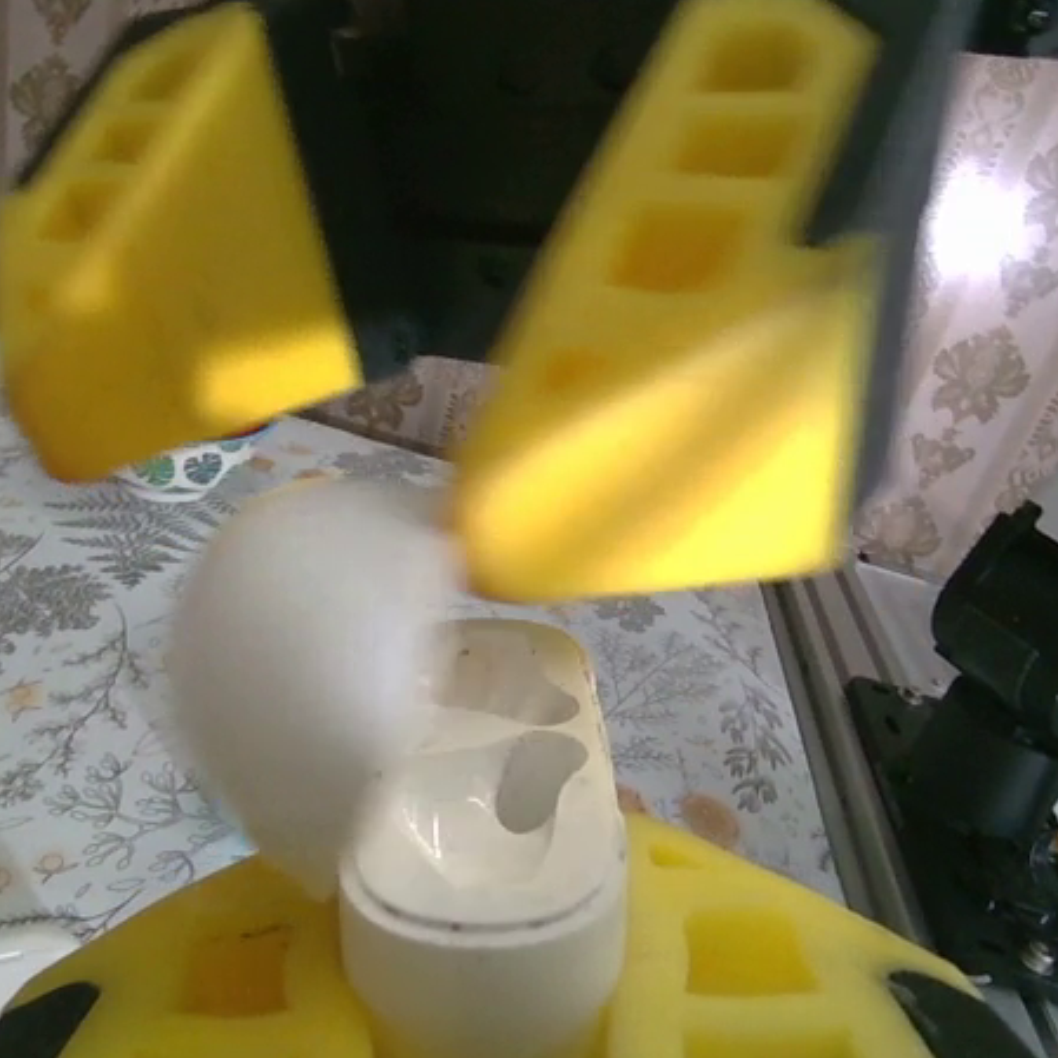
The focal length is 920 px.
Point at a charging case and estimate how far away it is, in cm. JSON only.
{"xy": [479, 913], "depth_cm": 5.6}
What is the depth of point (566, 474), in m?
0.072
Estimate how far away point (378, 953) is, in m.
0.058
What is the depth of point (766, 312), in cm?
7.1
